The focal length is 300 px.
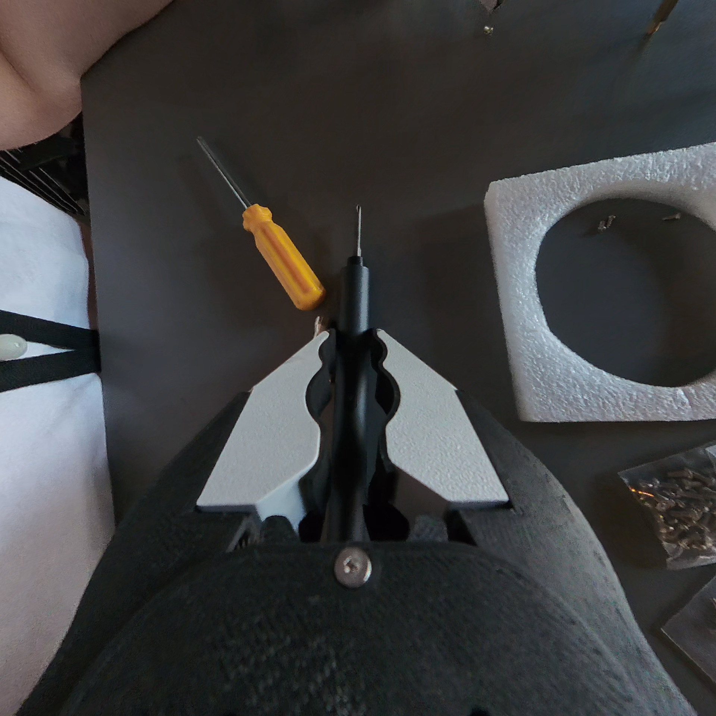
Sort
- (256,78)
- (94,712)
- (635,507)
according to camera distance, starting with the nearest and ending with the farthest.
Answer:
(94,712) < (635,507) < (256,78)

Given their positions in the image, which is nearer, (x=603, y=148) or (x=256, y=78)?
(x=603, y=148)

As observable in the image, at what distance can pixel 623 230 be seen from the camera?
0.15 metres

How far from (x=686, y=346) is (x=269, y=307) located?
0.20 meters

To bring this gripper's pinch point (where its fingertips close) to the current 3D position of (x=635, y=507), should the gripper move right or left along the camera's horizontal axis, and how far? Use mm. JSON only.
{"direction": "right", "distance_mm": 117}

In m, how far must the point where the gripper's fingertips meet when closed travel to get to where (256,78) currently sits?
0.20

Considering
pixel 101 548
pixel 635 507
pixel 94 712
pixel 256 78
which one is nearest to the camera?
pixel 94 712

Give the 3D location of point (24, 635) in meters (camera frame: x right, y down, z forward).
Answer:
(-0.137, 0.114, 0.123)

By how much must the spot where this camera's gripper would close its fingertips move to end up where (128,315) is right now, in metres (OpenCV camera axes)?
(-0.140, -0.013, 0.032)

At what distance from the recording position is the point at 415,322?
0.510 ft

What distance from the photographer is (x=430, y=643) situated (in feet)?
0.14

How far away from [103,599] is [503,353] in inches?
6.05

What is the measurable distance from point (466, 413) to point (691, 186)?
6.15 inches

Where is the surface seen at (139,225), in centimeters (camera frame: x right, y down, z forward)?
(-14.4, -8.7, 19.7)

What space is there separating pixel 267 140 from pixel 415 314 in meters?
0.15

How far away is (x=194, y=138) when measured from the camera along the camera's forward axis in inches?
8.01

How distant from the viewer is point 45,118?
243mm

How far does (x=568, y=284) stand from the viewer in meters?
0.15

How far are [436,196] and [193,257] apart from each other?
0.488 ft

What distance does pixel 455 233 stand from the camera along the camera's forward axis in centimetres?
16.1

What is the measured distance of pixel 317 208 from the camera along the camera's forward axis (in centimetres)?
17.8

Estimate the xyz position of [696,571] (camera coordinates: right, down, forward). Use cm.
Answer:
(13.3, 8.4, 11.7)

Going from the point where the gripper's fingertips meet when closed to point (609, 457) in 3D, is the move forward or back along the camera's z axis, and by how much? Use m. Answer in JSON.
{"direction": "back", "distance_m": 0.023}

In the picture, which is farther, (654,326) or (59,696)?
(654,326)

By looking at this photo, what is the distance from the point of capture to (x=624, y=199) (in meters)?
0.15

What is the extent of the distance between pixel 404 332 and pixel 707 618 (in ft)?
0.53

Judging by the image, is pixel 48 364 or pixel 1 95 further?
pixel 1 95
